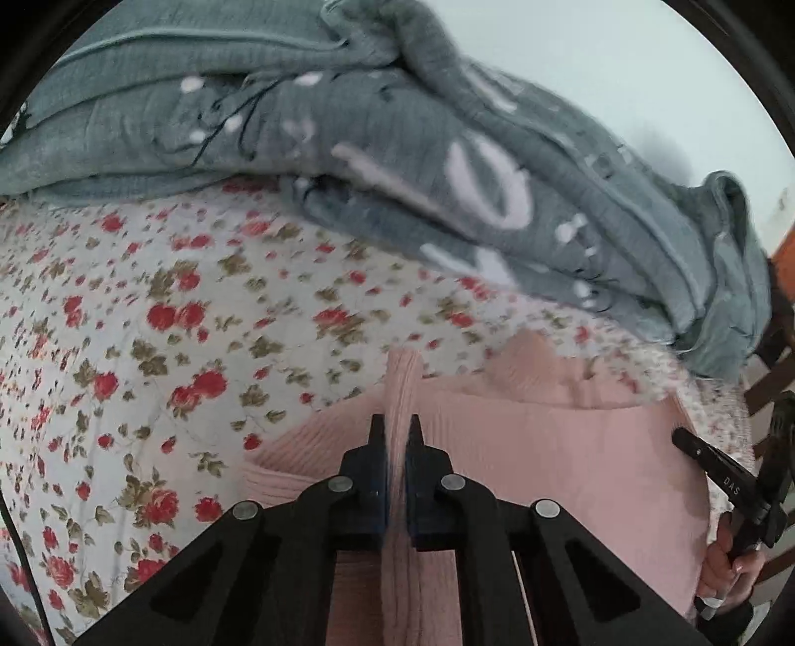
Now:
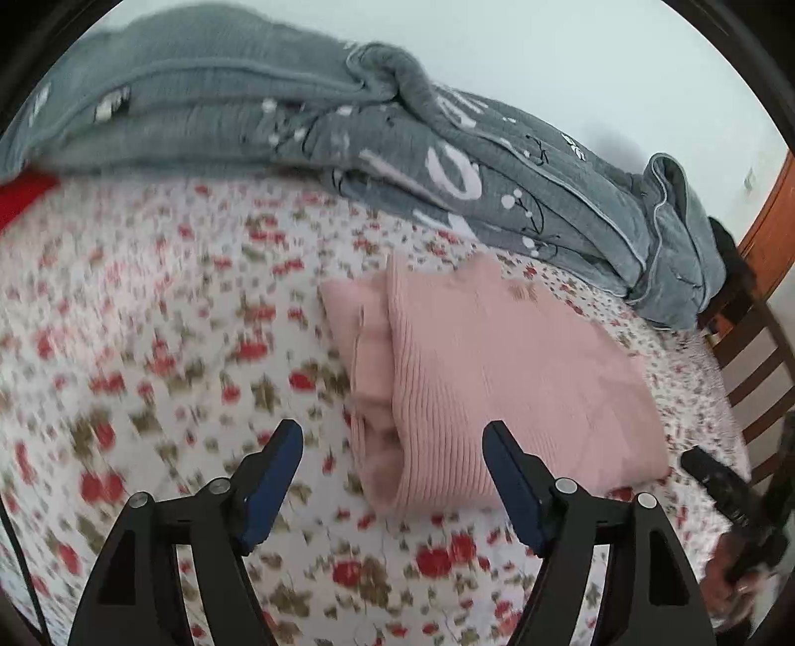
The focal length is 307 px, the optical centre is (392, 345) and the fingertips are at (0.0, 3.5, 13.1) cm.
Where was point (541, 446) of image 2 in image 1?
out of view
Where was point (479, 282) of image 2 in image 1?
[529, 389]
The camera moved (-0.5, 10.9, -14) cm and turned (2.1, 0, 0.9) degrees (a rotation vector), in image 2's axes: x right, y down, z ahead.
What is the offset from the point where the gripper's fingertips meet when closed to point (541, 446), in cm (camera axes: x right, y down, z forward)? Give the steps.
Same point in image 1: out of view, so can't triangulate
Depth by eye ≈ 20.2 cm
Right of the camera ≈ 11.2 cm
Down from the camera ≈ 7.5 cm
From the fingertips = (right, down, depth) - fingertips = (11.2, 7.5, 20.2) - (0.0, 3.5, 13.1) = (11.2, 4.0, 7.1) cm
Between the fingers? no
